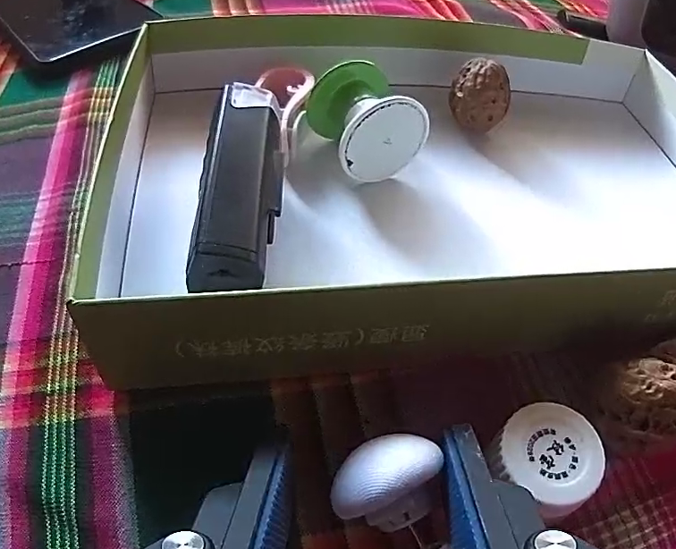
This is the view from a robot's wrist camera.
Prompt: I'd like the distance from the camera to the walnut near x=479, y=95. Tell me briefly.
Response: The depth is 20.2 cm.

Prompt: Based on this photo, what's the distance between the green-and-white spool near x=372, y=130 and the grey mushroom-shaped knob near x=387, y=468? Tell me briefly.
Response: Roughly 11.0 cm in a straight line.

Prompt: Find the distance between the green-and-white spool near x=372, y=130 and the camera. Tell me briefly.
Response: It's about 17.4 cm away.

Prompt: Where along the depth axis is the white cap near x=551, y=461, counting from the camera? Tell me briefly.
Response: Roughly 11.0 cm.

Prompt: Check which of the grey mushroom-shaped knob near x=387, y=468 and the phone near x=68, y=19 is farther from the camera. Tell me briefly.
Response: The phone lies farther out.

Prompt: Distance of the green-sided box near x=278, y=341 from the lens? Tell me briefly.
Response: Approximately 12.3 cm.

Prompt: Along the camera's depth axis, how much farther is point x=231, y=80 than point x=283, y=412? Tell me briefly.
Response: 8.9 cm, approximately.

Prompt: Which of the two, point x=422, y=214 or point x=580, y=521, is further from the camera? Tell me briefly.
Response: I'd go with point x=422, y=214.

